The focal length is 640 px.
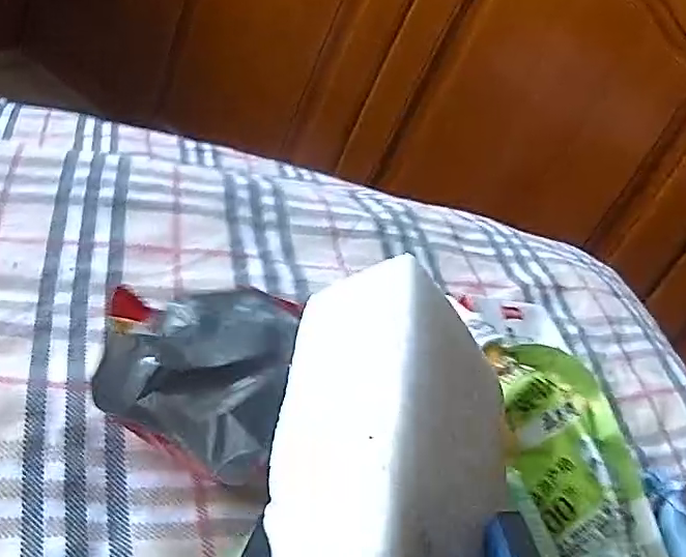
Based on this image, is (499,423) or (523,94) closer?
(499,423)

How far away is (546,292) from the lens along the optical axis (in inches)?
13.55

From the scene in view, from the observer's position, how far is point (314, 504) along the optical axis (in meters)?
0.098

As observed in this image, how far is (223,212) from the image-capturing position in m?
0.295

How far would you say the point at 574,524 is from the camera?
0.574 ft

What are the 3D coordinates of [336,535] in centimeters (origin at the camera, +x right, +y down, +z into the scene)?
(-0.1, 3.9, 9.1)

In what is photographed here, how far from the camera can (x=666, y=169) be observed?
0.671m

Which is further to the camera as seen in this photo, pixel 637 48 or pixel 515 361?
pixel 637 48

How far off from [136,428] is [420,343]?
0.272ft

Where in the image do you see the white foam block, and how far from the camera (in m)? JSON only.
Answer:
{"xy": [383, 473], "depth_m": 0.097}

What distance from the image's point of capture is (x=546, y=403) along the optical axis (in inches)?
7.76

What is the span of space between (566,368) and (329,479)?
6.24 inches

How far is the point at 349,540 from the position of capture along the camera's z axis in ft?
0.294

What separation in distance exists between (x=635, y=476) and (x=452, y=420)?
0.421ft

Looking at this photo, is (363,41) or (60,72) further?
(60,72)

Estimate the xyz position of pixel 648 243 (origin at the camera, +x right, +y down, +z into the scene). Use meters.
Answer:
(0.366, -0.050, 0.712)

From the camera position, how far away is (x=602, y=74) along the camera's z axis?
0.680 m

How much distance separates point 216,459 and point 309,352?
0.156 feet
